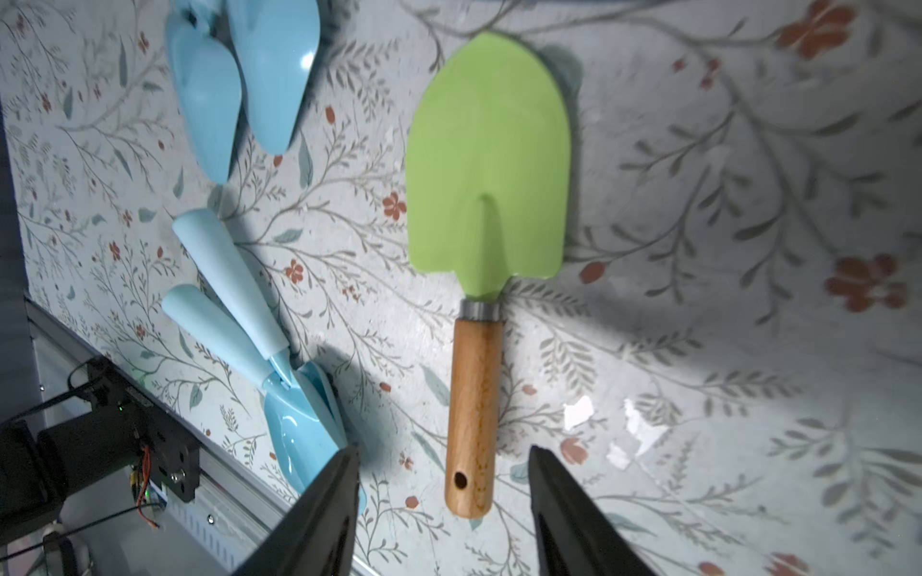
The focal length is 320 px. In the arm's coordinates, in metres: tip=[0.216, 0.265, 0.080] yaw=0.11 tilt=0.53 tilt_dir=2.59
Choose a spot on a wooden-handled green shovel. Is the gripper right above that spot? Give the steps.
Wooden-handled green shovel: at (486, 165)
Going straight down, the gripper lands at: (500, 389)
Gap right in the picture ≈ -0.013 m
Gap up in the picture ≈ 0.092 m
Picture right, in the arm's axes = (cos(yaw), sin(yaw)) = (cos(0.11), sin(0.11)) = (0.994, 0.110)
Picture up, in the arm's axes = (-sin(yaw), cos(yaw)) = (-0.110, 0.994)
Move = gap right · picture right + gap up · picture up = -0.013 · (0.994, 0.110) + 0.092 · (-0.110, 0.994) = (-0.023, 0.090) m
New position = tip + move = (0.216, 0.265) + (-0.023, 0.090) = (0.193, 0.355) m
Length of the move = √((-0.023)² + 0.090²) = 0.093 m
Lined up (within 0.02 m)? 0.093 ≥ 0.02, so no
